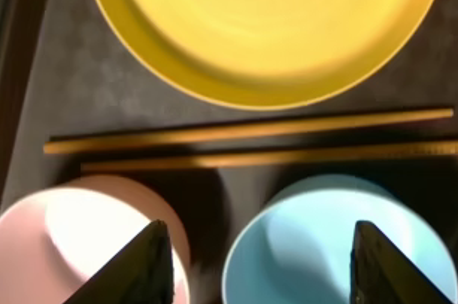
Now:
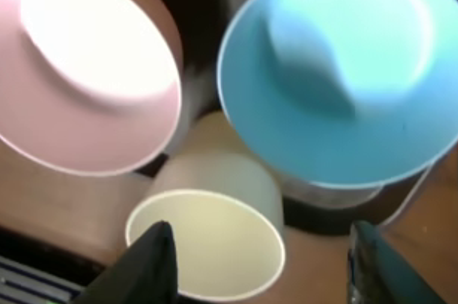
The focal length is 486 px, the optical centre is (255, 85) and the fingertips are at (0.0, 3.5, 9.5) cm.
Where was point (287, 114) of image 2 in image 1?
out of view
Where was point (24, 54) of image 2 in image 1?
[44, 254]
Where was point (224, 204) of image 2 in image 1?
out of view
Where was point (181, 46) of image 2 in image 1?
[188, 250]
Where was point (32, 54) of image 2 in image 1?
[51, 253]
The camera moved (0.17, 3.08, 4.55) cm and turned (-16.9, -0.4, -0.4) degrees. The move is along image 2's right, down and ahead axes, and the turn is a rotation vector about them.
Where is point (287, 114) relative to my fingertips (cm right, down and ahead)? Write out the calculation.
Same point in image 1: out of view, so can't triangulate
Depth ≈ 27.5 cm
Right of the camera = (x - centre x) * depth / focal length = (287 - 255) * 27.5 / 486 = 1.8 cm
Down from the camera = (y - centre y) * depth / focal length = (114 - 85) * 27.5 / 486 = 1.6 cm
Offset = (right, down, depth) - fingertips = (1.8, 1.6, 27.5) - (0.0, 3.5, 9.5) = (1.8, -1.9, 18.0) cm
Would closing now pinch that exact spot? no
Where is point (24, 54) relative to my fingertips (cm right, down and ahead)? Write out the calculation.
Same point in image 1: (44, 254)
Lens distortion: small
Corrected for the turn = (44, 254) rotated by (16.9, 0.4, 0.4) degrees = (59, 103)
Shift in y = 103 - 54 = 49 px
Pixels from centre = 103 - 85 = 18 px
Depth = (focal length * move down - pixels from centre * move ahead) / shift = (486 * 3.08 - 18 * 4.55) / 49 = (1496.88 - 81.9) / 49 = 1414.98 / 49 = 28.9 cm
Right of the camera = (x - centre x) * depth / focal length = (24 - 255) * 28.9 / 486 = -13.7 cm
Down from the camera = (y - centre y) * depth / focal length = (54 - 85) * 28.9 / 486 = -1.8 cm
Offset = (right, down, depth) - fingertips = (-13.7, -1.8, 28.9) - (0.0, 3.5, 9.5) = (-13.7, -5.3, 19.4) cm
Would closing now pinch that exact spot? no
